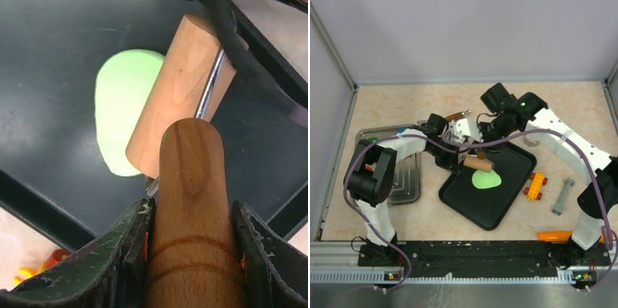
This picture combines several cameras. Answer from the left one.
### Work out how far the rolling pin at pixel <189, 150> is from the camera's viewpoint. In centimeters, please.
14.5

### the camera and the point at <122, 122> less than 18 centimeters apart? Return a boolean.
false

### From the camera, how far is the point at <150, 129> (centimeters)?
22.6

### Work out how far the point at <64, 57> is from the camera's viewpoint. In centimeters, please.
31.7

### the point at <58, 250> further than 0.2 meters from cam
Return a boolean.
true

